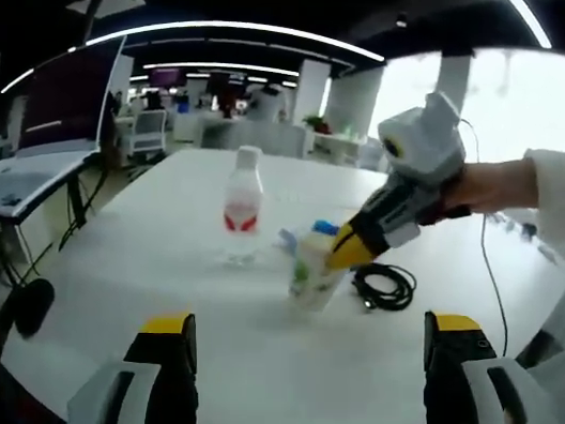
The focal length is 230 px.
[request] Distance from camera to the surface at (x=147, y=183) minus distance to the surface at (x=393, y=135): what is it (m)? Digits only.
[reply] 0.412
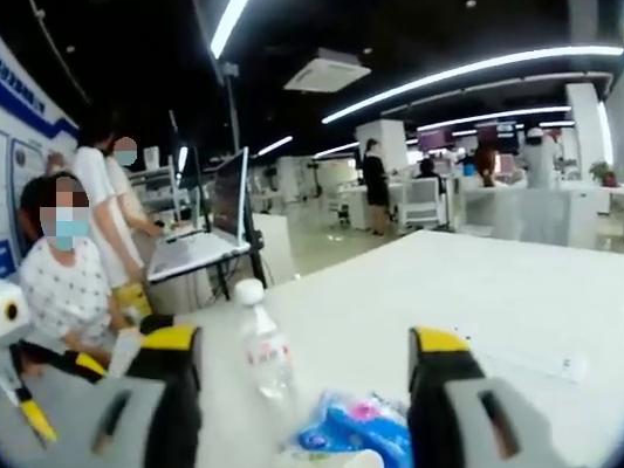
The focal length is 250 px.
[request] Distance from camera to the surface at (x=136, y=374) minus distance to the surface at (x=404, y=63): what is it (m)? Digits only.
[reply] -2.717
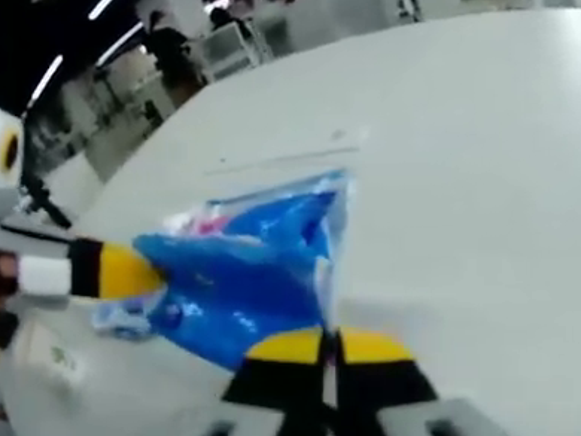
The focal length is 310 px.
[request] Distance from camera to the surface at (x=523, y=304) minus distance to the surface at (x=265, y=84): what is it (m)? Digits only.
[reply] -0.611
